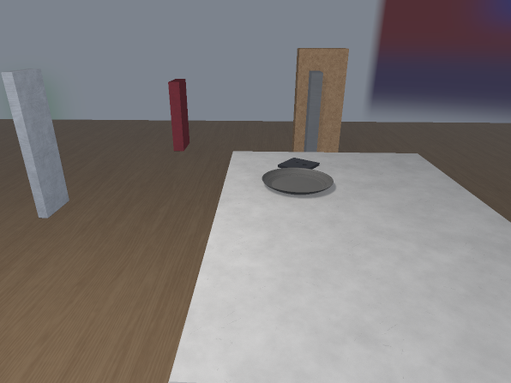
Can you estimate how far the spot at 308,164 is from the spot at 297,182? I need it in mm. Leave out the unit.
158

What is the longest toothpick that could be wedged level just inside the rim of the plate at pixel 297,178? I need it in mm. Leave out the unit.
192

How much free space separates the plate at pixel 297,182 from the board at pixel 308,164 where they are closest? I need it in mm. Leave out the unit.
14

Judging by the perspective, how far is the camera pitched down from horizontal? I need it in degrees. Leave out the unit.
22

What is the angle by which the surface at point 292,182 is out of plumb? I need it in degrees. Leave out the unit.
90

